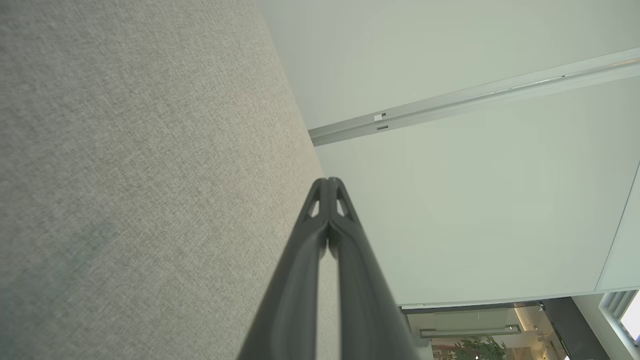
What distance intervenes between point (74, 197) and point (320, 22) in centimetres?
66.6

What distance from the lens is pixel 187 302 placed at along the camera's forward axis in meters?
0.163

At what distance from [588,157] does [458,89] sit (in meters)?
0.465

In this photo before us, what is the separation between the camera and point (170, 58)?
181mm

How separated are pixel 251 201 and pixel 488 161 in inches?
31.89

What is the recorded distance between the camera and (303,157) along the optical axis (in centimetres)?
41.0

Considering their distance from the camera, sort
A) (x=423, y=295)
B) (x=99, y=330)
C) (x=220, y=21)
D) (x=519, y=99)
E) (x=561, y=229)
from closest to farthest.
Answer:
(x=99, y=330), (x=220, y=21), (x=519, y=99), (x=561, y=229), (x=423, y=295)

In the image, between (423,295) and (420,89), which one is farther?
(423,295)

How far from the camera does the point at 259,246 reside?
0.793 feet

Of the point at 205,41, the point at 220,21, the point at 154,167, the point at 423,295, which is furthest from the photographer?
the point at 423,295

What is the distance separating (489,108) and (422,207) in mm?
389

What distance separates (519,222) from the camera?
0.867 meters

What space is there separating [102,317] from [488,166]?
94.1cm

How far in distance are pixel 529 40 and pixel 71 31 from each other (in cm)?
85.7

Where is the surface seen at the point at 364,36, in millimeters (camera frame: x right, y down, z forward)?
(115, -355, 638)

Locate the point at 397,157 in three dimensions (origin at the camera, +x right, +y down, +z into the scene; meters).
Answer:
(0.257, -0.045, 0.813)

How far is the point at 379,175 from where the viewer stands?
0.857 metres

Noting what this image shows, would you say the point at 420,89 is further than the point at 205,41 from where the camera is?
Yes

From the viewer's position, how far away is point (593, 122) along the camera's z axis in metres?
0.661

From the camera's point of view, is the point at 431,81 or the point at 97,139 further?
the point at 431,81

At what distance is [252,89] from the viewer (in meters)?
0.286

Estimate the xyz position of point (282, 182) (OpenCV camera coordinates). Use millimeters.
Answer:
(-49, 14, 314)

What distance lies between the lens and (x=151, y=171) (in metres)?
0.154
